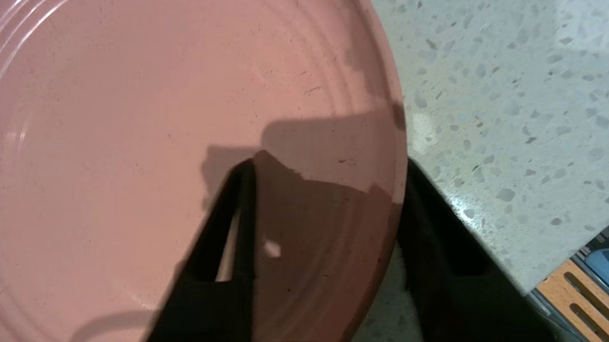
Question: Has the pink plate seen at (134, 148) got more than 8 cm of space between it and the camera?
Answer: yes

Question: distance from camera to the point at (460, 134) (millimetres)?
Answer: 125 mm, roughly.

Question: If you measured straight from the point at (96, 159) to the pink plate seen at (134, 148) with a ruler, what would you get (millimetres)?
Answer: They're about 18 mm apart.

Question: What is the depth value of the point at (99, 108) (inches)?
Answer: 6.0 in, roughly.

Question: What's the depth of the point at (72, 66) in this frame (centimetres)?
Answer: The depth is 15.4 cm.

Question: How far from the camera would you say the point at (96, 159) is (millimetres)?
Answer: 152 mm, roughly.

